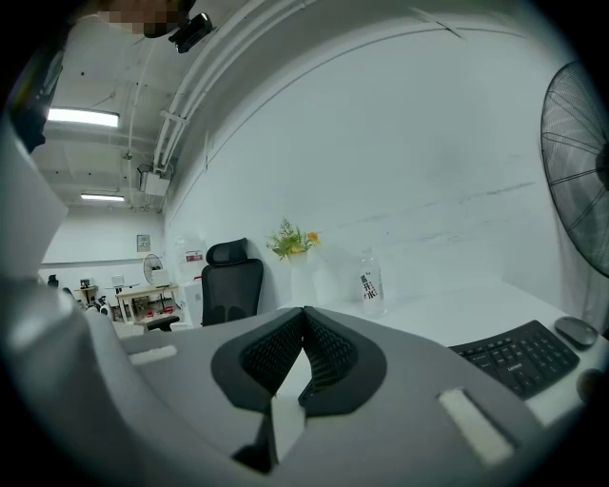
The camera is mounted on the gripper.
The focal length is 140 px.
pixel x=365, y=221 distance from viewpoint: 523 millimetres
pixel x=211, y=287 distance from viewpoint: 858 millimetres
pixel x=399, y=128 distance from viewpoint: 424 millimetres
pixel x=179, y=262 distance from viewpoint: 1155 millimetres
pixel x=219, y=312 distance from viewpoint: 764 millimetres
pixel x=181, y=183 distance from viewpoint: 2117 millimetres
